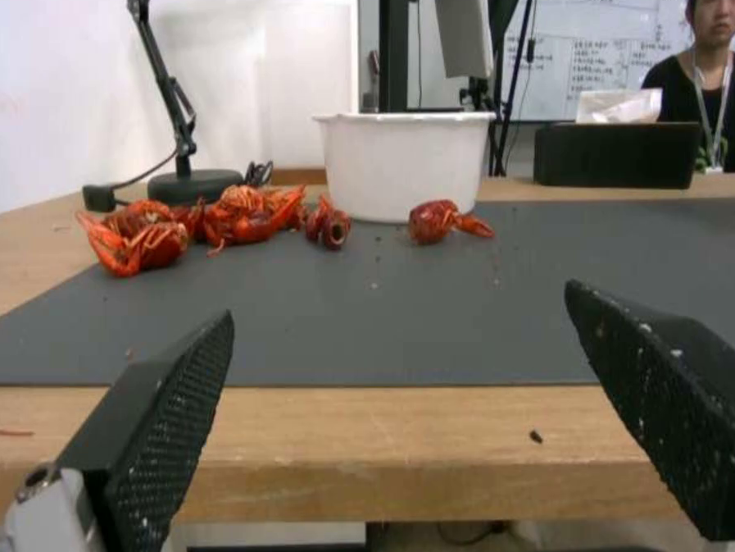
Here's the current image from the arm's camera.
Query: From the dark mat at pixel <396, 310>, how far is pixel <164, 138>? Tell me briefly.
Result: 27.0 inches
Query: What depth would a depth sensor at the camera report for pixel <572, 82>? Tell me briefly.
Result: Roughly 94.8 inches from the viewpoint.
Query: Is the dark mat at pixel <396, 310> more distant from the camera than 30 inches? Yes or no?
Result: no
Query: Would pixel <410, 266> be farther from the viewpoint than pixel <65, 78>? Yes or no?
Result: no
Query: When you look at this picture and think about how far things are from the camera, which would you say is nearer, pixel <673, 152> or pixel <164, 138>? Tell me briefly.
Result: Closer: pixel <673, 152>
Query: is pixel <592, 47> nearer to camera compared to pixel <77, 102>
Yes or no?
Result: no
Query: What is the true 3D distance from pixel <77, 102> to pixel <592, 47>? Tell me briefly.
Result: Around 102.0 inches, point to point.
